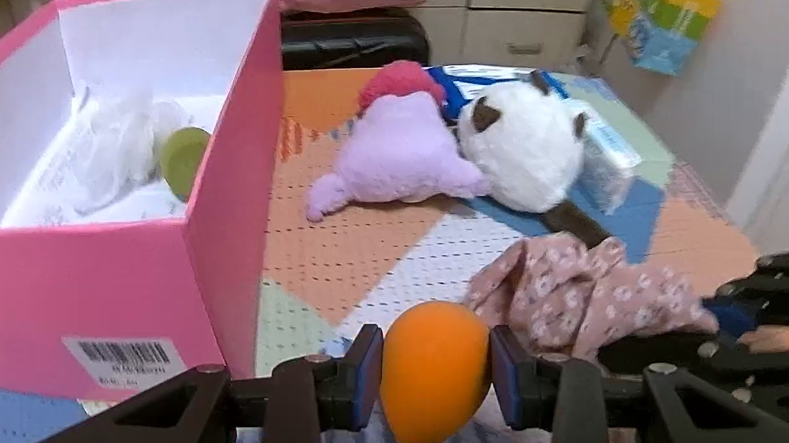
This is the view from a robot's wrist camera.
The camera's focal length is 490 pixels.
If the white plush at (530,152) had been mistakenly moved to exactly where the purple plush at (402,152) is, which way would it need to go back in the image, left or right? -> right
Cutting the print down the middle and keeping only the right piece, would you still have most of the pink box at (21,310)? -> no
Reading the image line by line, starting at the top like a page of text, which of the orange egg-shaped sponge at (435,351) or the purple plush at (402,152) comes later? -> the orange egg-shaped sponge
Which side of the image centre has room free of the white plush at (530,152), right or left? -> left
